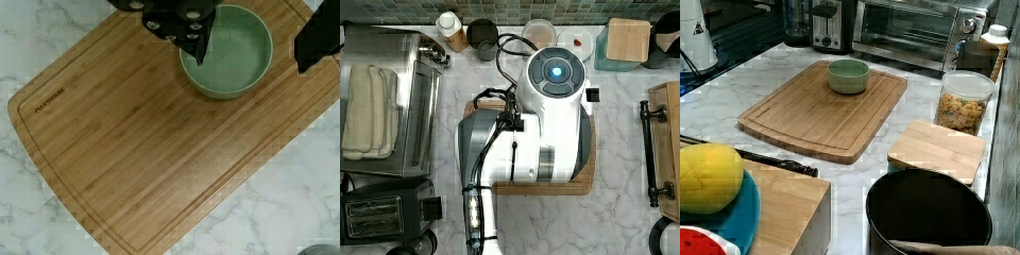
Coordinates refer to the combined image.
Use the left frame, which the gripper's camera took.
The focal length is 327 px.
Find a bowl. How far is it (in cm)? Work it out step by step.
Location: (229, 52)
Endpoints: (198, 89), (260, 18)
Size in the image = √((260 − 198)² + (89 − 18)²) = 94 px
Actual size ≈ 12.1 cm
Depth = focal length × actual size ÷ size in the image = 327 × 12.1 ÷ 94 = 42.1 cm
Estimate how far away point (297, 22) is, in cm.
46.2
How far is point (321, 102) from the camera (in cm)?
44.7
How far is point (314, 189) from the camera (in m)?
0.435
